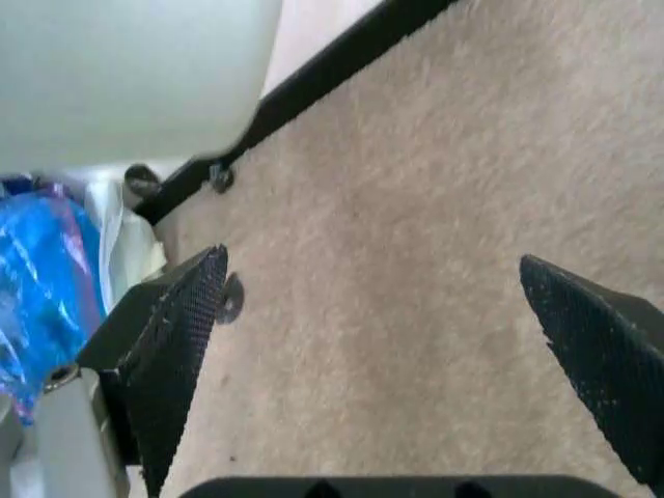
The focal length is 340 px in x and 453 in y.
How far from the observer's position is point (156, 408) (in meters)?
0.08

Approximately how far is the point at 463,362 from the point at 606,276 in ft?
0.40

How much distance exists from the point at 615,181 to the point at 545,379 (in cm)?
13.8

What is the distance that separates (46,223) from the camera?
0.54m

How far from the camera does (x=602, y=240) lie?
26.8 centimetres

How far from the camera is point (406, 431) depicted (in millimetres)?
315

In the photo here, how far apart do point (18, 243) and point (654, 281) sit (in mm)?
784

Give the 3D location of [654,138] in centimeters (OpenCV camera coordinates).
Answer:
(26.6, -6.8, 26.9)

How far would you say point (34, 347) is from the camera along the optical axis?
50.4 cm

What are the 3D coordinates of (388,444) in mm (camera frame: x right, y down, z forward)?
(59, 139, 321)

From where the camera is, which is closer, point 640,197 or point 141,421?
point 141,421

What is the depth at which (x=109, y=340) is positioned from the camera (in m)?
0.07

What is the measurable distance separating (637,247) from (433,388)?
7.12 inches

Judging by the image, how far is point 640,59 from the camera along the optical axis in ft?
0.95

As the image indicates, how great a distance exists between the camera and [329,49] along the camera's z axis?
1.571 ft

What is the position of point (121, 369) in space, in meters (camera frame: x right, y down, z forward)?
(-0.042, 0.018, 0.068)

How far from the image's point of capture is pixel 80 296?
1.736 ft

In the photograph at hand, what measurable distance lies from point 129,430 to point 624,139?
0.38m

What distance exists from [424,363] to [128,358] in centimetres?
29.5

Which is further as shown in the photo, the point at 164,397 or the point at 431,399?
the point at 431,399
